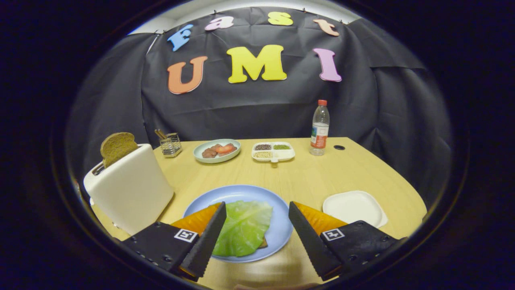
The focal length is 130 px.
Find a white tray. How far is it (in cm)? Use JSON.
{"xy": [279, 154], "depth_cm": 47.9}
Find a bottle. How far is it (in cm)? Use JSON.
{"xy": [320, 117], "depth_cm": 41.7}
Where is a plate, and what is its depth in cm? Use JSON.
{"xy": [231, 193], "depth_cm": 26.9}
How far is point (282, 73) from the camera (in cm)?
65.6
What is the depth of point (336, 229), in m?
0.06
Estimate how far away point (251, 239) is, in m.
0.14
